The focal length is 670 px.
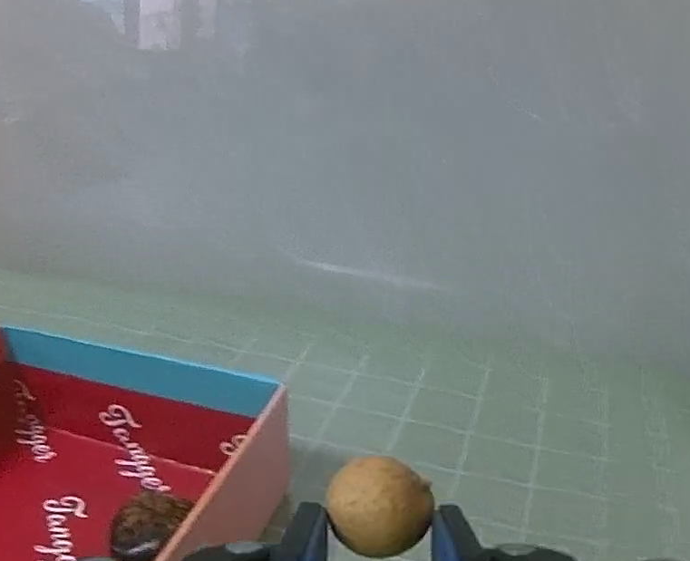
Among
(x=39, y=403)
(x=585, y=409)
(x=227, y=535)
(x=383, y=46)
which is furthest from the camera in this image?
(x=383, y=46)

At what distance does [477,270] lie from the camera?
1.540 ft

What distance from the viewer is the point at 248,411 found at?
0.298 m

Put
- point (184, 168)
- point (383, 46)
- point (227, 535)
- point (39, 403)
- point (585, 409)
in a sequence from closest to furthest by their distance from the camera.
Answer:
point (227, 535) → point (39, 403) → point (585, 409) → point (383, 46) → point (184, 168)

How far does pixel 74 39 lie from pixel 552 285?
1.438 feet

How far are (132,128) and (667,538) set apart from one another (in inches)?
19.08

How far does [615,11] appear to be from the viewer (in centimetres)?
38.4

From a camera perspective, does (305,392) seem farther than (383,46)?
No

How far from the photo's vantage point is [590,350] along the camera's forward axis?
0.455 m

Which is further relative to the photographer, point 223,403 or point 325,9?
point 325,9

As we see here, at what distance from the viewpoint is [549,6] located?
1.305ft

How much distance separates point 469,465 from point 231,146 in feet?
0.994

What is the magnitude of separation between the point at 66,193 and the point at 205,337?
0.230 metres

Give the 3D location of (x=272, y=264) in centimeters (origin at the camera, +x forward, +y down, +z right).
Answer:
(52.6, -1.3, -5.6)

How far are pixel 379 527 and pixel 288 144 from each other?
39.2 centimetres

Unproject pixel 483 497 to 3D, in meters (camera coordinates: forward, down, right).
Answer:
(0.308, 0.103, 0.066)

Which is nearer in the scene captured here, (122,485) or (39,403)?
(122,485)

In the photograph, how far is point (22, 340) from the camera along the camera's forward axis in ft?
1.082

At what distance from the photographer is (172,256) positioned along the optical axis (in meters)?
0.557

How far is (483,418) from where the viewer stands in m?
0.371

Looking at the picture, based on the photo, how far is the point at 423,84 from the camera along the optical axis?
0.443 meters

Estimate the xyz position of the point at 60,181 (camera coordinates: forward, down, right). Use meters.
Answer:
(0.577, -0.095, -0.259)

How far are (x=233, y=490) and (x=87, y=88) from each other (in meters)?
0.428
